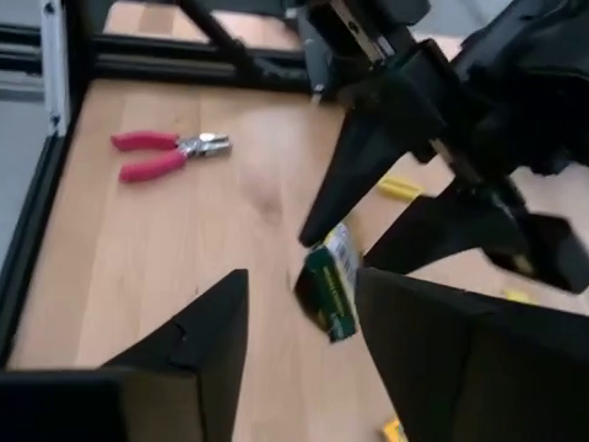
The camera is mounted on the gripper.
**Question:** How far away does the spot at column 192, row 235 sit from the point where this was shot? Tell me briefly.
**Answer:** Close to 40.4 cm.

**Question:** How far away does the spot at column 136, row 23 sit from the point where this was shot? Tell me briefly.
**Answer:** Close to 58.3 cm.

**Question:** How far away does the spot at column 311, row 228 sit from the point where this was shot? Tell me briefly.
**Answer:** Close to 18.9 cm.

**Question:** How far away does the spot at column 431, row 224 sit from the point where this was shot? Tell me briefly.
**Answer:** Close to 21.2 cm.

